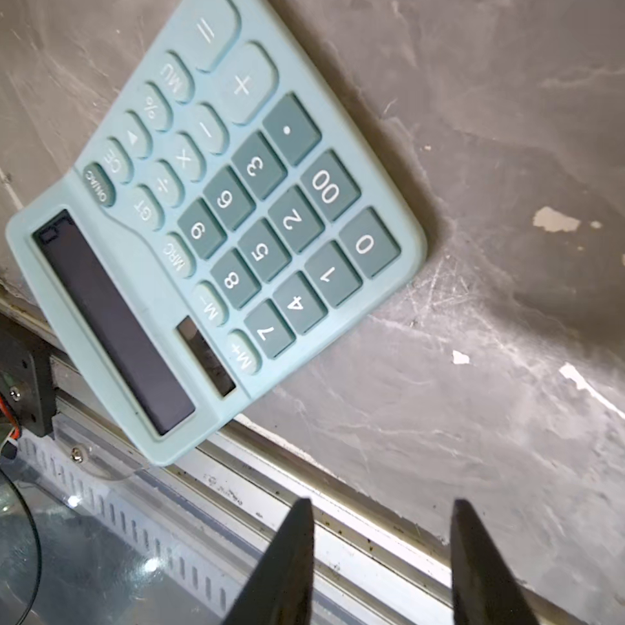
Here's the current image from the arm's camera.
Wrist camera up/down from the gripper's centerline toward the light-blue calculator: Up
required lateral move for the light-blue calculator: Left
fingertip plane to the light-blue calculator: 9.0 centimetres
